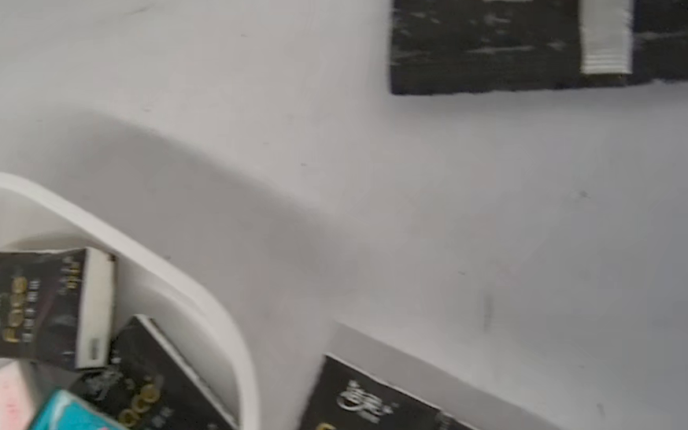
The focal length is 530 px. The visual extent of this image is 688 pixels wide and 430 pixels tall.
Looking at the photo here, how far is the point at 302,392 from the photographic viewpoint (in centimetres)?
22.1

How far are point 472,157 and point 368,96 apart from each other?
5.1 cm

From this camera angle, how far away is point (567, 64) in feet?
0.805

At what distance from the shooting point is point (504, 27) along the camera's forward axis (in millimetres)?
250

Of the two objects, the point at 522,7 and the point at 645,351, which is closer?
the point at 645,351

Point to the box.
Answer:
[249, 399]

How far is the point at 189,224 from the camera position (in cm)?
23.7

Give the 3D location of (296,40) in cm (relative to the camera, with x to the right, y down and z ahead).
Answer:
(-2.5, -7.5, 25.9)

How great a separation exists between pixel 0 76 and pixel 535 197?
262 mm

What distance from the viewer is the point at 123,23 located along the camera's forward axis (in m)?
0.261

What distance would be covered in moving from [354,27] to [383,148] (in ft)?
0.184

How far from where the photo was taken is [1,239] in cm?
21.0

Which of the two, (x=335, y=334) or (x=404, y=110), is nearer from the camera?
(x=335, y=334)

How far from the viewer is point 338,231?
238 mm

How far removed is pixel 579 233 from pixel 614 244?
0.043 feet

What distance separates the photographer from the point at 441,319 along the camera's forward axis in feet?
0.756

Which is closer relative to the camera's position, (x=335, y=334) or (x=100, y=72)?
(x=335, y=334)

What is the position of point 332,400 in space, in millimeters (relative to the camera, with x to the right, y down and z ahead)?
(-5, 67, 201)
